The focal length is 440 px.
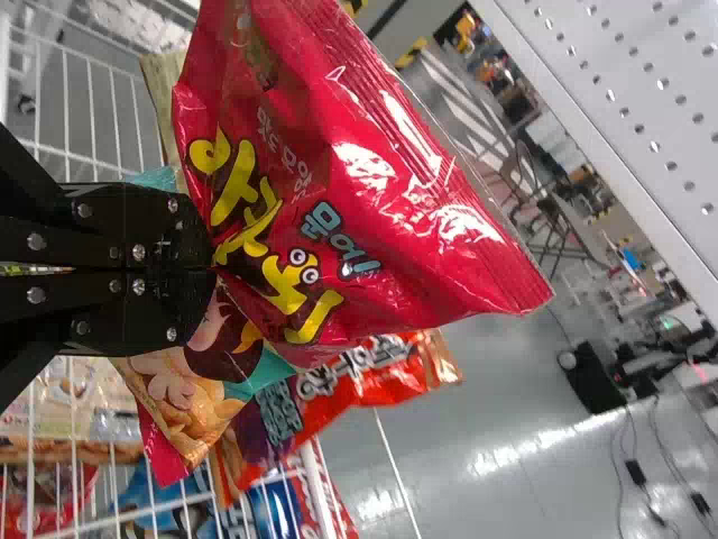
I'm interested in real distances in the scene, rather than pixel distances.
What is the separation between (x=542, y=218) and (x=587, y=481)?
2578mm

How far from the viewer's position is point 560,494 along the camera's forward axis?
9.073 feet

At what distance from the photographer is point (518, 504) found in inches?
97.73

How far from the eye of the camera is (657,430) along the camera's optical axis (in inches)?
167.44

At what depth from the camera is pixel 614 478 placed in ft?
10.713

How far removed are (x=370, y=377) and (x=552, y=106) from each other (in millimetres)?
239

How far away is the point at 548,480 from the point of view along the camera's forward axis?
276.9 centimetres

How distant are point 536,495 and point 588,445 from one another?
95.8cm

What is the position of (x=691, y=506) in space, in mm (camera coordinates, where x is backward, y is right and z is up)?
(-3790, 2827, -2078)

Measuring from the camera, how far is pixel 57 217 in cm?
10.7

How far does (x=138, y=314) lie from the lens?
12.9 cm

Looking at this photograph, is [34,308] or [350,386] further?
[350,386]

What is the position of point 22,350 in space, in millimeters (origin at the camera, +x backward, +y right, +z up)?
(-102, -79, -20)

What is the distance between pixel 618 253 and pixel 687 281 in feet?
19.107

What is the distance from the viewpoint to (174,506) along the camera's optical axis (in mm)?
387

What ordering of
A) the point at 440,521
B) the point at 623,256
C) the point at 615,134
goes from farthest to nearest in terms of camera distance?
1. the point at 623,256
2. the point at 440,521
3. the point at 615,134

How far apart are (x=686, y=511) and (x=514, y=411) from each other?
213.3 cm

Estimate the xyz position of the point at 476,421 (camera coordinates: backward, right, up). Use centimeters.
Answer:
(-267.3, 68.0, -94.1)

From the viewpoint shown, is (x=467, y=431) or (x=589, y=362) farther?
(x=589, y=362)

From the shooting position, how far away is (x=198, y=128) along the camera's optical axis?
16.7 centimetres

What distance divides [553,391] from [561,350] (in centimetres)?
60.9

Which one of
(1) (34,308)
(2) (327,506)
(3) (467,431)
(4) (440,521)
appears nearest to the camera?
(1) (34,308)
